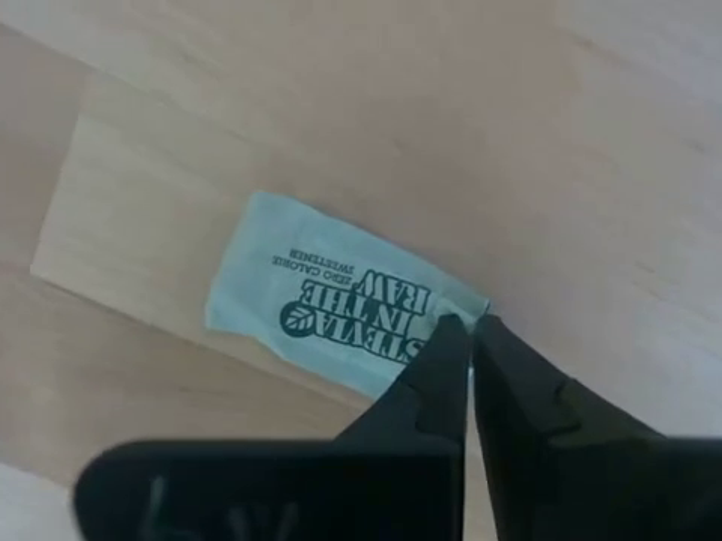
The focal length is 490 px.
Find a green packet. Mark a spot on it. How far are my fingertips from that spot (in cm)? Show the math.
Where the fingertips would meet: pixel (463, 351), depth: about 10.9 cm
Green packet: pixel (319, 290), depth: about 10.4 cm
Ahead = object depth - fingertip depth = 10.4 - 10.9 = -0.5 cm
Right of the fingertips: about -3.1 cm
Down from the fingertips: about -1.4 cm
Distance = sqrt(ahead^2 + right^2 + down^2) = sqrt((-0.5)^2 + (-3.1)^2 + (-1.4)^2) = 3.4 cm
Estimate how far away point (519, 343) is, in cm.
9.2
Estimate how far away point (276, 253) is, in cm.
10.3
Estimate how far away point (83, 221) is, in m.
0.101
